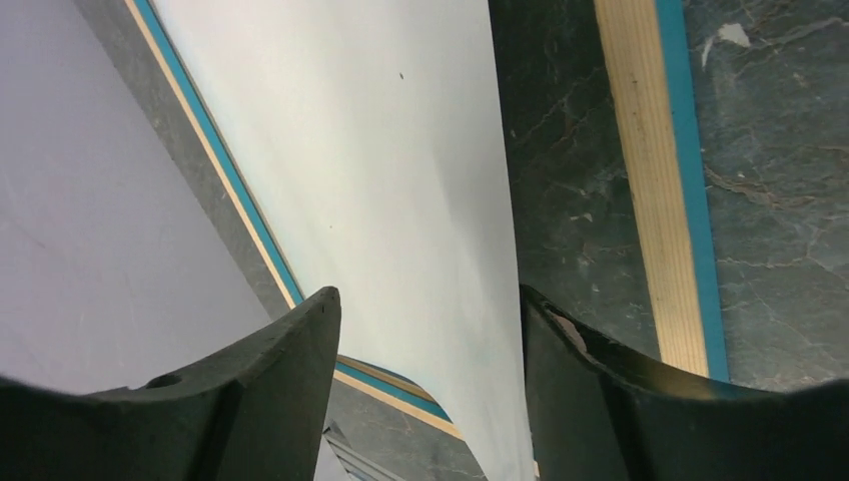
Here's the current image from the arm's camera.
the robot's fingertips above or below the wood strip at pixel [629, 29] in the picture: Below.
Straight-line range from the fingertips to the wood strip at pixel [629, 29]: 10.2 centimetres.
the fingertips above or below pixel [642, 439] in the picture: Above.
